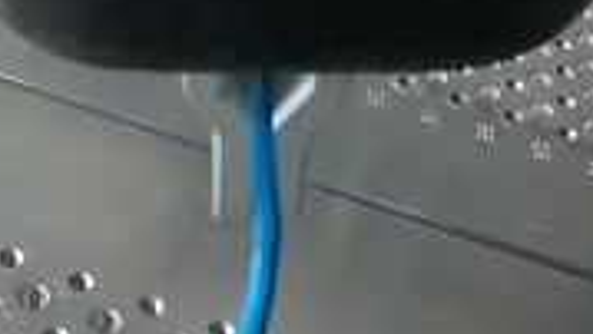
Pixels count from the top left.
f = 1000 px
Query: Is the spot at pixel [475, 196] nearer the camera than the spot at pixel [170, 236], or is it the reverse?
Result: spot at pixel [170, 236]
